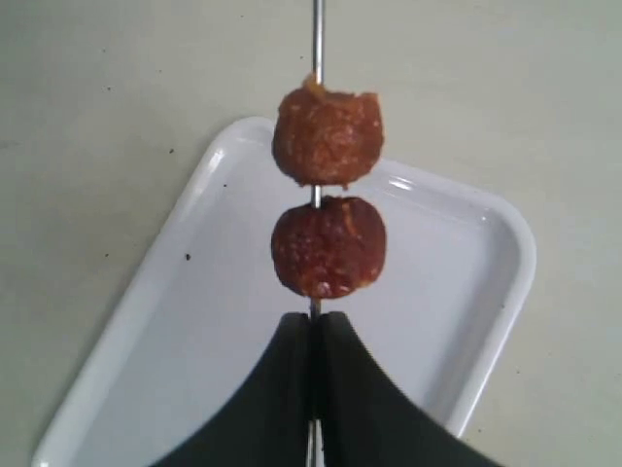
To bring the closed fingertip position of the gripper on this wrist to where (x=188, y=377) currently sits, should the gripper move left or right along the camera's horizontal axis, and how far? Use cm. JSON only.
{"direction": "left", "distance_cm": 6.5}

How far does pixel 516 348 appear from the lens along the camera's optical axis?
192 mm

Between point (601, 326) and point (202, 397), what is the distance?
0.601 feet

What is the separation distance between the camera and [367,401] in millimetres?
78

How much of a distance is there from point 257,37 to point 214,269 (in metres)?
0.16

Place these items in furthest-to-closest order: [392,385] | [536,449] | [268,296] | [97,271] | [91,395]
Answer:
[97,271] → [91,395] → [268,296] → [536,449] → [392,385]

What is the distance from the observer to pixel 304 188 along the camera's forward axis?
0.26m

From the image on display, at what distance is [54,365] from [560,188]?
0.994ft

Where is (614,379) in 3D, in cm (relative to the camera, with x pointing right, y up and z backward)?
(11.0, -6.0, -17.4)

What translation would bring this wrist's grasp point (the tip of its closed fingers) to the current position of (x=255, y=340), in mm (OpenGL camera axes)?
(-29, -30, -123)

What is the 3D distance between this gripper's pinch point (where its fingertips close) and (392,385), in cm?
3.9

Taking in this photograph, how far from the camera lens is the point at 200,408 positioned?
24.4 cm

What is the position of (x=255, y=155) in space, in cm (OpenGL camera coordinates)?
(-3.2, 3.5, -28.4)

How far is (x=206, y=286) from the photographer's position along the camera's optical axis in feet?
0.88

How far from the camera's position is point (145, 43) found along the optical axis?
374 millimetres

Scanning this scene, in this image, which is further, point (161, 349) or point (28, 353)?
point (28, 353)

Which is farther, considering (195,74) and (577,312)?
(195,74)

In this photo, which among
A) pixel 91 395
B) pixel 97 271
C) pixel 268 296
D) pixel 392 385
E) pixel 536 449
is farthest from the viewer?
pixel 97 271

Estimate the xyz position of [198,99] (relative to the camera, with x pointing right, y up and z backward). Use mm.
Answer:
(-75, 78, -325)

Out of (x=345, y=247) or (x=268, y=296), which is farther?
(x=268, y=296)

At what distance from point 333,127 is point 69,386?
275 mm

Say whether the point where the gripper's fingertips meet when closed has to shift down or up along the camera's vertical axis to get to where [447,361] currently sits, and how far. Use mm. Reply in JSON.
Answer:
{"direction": "down", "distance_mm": 27}

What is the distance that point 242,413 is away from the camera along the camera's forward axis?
74 mm

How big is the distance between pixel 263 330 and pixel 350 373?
162 mm

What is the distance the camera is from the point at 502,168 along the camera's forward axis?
8.58 inches

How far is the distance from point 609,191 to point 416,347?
0.10 meters

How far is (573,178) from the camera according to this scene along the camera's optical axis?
20.3cm
